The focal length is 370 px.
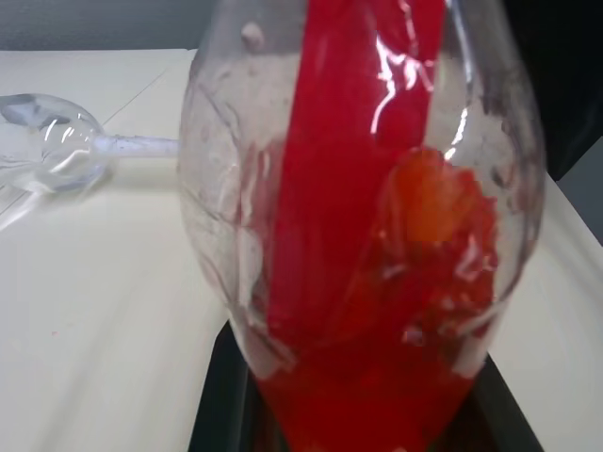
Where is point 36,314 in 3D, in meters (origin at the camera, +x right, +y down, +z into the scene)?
(-0.139, 0.046, 0.193)

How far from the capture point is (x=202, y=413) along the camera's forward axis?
2.43 inches

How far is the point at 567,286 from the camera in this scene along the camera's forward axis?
19.0 centimetres

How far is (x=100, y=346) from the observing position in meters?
0.178

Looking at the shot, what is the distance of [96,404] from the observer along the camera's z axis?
0.157m

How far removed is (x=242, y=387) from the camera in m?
0.061

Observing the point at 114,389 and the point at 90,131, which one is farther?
the point at 90,131

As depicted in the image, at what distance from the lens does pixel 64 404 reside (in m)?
0.157

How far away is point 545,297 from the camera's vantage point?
0.608 feet

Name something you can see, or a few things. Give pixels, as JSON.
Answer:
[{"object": "red drink", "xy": [377, 377]}]

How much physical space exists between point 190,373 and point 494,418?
0.448 feet

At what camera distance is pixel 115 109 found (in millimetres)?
368

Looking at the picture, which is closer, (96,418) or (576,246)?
(96,418)

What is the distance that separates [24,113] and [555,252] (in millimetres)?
330

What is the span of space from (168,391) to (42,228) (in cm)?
16.0

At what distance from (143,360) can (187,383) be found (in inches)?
1.03

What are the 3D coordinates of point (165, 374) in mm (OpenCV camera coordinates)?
(-61, 66, 166)

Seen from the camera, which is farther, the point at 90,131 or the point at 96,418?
the point at 90,131
